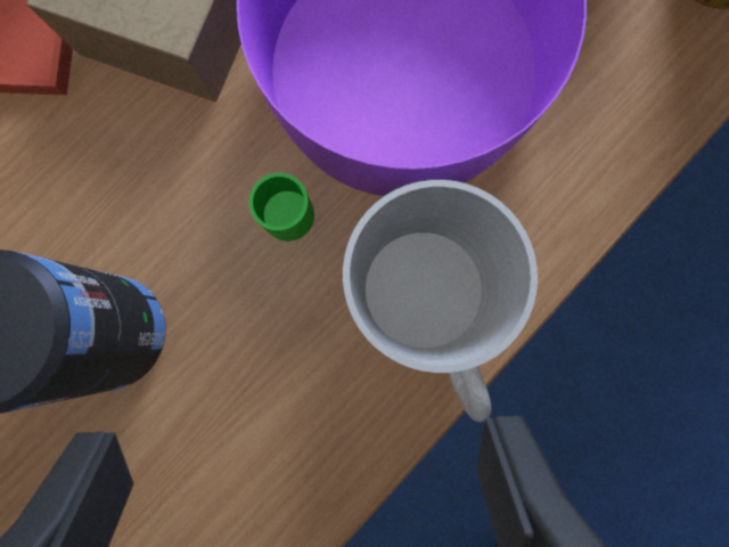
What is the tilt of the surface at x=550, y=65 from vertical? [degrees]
5
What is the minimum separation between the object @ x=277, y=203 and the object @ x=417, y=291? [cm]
4.0
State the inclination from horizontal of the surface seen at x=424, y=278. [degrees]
0
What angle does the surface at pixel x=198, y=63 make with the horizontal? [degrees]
90
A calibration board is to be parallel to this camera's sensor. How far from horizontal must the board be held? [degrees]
7
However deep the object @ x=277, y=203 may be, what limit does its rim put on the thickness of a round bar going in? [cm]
3.1
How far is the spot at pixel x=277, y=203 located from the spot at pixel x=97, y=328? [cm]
13.5
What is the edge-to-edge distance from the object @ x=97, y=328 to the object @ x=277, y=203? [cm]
8.4
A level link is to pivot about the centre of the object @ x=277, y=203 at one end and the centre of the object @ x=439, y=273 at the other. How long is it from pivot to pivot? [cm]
10.3
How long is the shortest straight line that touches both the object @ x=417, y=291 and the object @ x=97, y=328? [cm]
12.2
